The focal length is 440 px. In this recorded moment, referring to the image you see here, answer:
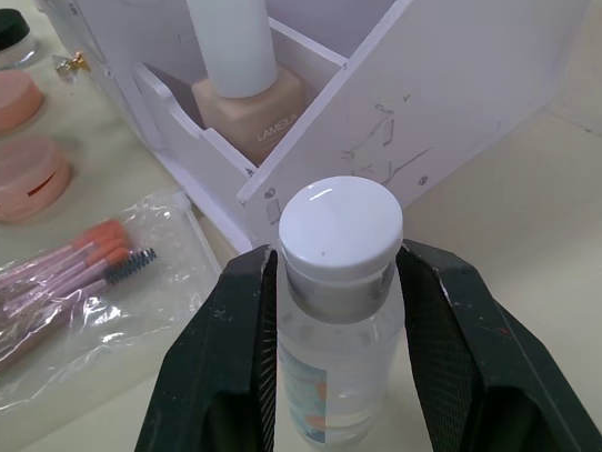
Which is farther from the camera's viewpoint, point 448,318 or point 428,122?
point 428,122

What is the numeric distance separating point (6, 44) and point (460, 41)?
34.6 cm

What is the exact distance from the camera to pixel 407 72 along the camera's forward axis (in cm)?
14.4

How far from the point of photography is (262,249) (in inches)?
3.67

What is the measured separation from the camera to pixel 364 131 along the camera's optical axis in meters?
0.149

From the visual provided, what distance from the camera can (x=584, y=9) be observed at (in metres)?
0.198

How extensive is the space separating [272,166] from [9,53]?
0.322 meters

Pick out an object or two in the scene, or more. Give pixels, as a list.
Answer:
- clear bottle [330, 365]

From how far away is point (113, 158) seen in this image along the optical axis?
25.5cm

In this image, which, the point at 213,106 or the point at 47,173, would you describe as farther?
the point at 47,173

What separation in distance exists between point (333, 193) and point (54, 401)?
0.501 feet

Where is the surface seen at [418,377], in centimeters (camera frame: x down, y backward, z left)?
(3.1, -9.0, -2.4)

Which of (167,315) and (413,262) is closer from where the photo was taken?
(413,262)

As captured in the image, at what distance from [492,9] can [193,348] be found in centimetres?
15.3

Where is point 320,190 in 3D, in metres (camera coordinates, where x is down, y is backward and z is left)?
(-0.007, -0.084, -0.004)

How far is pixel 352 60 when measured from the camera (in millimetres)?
129

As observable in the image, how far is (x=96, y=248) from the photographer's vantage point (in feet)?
0.674

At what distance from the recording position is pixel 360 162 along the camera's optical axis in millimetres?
159
